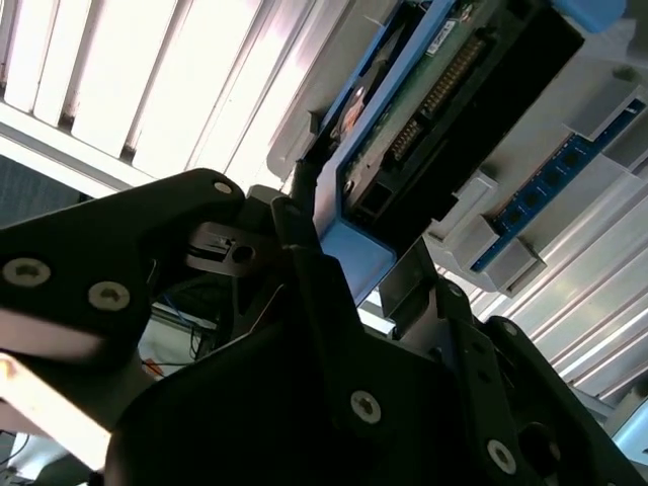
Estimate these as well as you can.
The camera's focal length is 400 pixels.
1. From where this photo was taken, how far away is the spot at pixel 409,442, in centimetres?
6.6
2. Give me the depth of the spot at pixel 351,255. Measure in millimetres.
115
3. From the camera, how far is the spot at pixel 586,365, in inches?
14.6
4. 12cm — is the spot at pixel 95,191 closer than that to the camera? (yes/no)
No
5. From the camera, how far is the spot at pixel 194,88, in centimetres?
24.0
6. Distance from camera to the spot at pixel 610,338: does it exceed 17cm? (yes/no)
Yes
